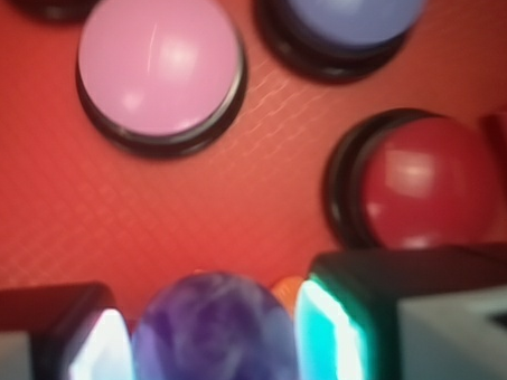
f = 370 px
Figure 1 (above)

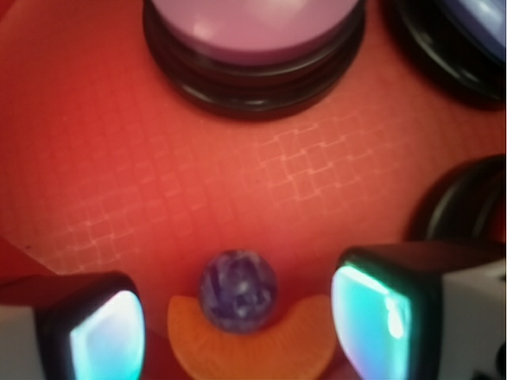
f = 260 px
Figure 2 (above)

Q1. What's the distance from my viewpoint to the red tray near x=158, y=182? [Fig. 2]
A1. ~0.101 meters.

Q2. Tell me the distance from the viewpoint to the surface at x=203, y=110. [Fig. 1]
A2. ~0.160 meters.

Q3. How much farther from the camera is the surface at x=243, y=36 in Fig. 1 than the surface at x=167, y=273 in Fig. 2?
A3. 0.097 meters.

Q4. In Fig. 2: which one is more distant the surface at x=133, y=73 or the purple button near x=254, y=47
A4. The surface at x=133, y=73.

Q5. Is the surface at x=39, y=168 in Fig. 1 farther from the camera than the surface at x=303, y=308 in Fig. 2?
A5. Yep.

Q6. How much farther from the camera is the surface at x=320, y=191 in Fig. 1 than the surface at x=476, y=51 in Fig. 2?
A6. 0.120 meters.

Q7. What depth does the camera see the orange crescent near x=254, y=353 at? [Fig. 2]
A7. ~0.082 meters.

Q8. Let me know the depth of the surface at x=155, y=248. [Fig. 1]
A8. ~0.190 meters.

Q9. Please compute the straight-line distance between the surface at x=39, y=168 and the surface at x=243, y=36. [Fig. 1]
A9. ~0.128 meters.

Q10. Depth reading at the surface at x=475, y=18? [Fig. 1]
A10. ~0.219 meters.

